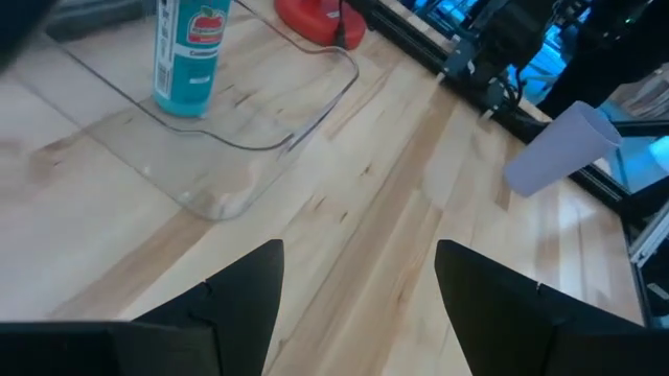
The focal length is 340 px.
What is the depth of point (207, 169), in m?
0.30
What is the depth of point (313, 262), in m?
0.29
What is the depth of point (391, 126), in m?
0.46
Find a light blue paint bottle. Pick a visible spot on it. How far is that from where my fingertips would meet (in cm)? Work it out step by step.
Where the fingertips would meet: pixel (368, 250), depth ≈ 11.0 cm
Light blue paint bottle: pixel (191, 19), depth ≈ 24.2 cm
Ahead = object depth − fingertip depth = 24.2 − 11.0 = 13.2 cm
Right of the fingertips ≈ -11.5 cm
Down from the fingertips ≈ -14.3 cm
Total distance = √(ahead² + right² + down²) = √(13.2² + (-11.5)² + (-14.3)²) = 22.6 cm
